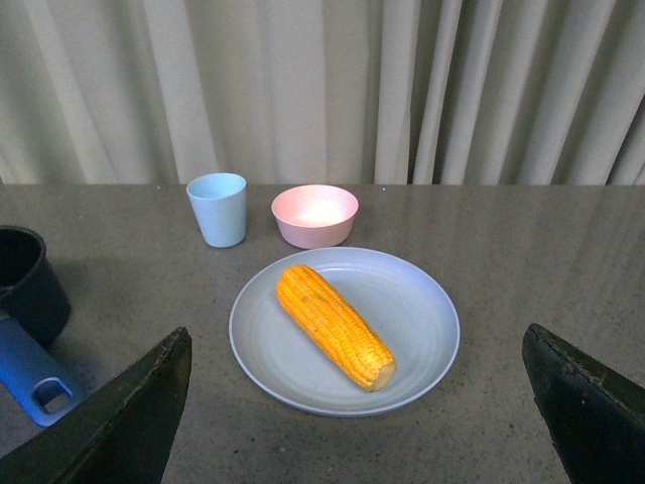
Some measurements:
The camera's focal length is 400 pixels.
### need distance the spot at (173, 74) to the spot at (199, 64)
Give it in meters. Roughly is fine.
Around 0.04 m, point to point.

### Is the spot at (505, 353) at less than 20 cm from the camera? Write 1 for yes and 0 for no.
0

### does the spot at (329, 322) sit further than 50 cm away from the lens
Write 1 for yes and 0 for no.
0

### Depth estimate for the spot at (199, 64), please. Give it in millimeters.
Around 591 mm.

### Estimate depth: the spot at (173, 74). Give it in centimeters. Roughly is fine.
I'd say 60 cm.

